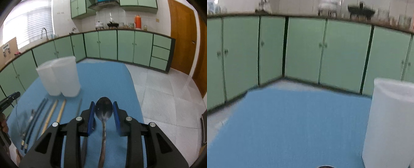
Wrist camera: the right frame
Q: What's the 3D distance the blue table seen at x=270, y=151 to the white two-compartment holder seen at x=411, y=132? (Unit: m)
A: 0.200
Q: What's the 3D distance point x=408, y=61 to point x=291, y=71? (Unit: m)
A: 1.280
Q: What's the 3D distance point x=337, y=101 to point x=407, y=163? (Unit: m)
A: 0.258
